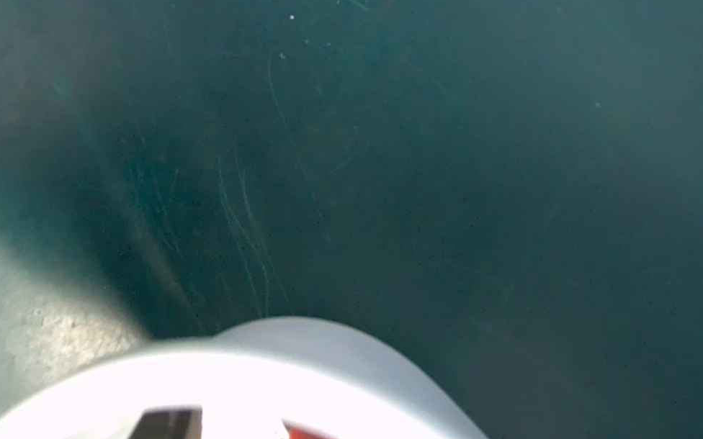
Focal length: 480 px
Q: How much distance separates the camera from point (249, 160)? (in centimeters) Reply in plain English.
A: From the viewpoint of this photo, point (249, 160) is 12.3 centimeters away.
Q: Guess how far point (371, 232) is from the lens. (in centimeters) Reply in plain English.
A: The distance from the camera to point (371, 232) is 12.2 centimeters.
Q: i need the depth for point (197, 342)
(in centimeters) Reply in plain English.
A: From the lens, point (197, 342) is about 11.9 centimeters away.
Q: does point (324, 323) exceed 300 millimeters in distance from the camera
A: No
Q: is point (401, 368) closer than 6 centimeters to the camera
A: No
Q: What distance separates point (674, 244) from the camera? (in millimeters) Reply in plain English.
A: The estimated depth of point (674, 244) from the camera is 118 millimeters.
